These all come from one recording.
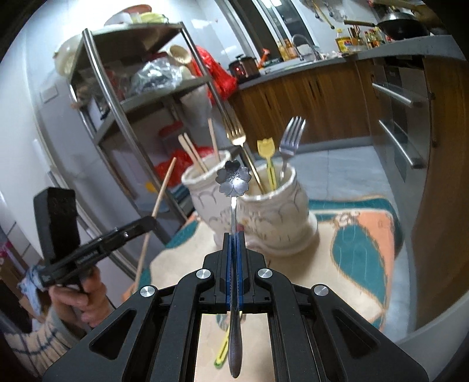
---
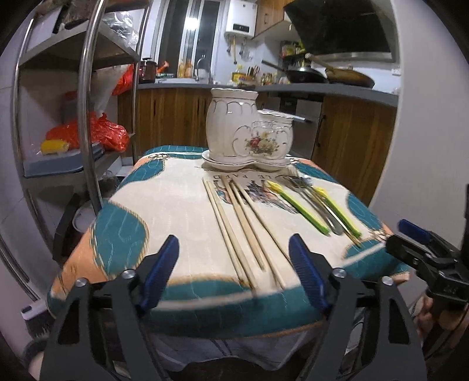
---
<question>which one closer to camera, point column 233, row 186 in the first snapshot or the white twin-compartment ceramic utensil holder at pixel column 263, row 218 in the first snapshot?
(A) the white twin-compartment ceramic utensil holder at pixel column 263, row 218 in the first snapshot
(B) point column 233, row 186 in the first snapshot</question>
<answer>B</answer>
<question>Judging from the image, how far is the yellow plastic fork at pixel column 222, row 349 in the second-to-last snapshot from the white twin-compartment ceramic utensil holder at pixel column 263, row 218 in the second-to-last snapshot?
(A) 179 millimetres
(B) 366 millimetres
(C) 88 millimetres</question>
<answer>A</answer>
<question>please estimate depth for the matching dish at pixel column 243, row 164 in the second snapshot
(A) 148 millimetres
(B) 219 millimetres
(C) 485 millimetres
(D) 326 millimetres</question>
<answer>D</answer>
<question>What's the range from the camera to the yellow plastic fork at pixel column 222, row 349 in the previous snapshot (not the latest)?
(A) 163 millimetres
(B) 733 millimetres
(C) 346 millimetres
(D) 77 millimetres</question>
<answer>A</answer>
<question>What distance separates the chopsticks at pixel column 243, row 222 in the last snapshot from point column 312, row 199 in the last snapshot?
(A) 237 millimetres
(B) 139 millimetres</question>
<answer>B</answer>
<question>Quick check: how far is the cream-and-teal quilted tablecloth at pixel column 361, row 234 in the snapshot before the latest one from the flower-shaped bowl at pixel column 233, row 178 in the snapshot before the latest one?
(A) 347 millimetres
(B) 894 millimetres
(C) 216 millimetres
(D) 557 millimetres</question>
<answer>C</answer>
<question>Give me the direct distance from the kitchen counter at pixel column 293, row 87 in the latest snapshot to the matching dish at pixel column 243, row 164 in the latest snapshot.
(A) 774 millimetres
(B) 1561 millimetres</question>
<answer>A</answer>
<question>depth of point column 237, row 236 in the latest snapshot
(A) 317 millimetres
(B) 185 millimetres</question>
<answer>B</answer>
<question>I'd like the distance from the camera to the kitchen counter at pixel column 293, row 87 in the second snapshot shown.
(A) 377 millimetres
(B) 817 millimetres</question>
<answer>B</answer>
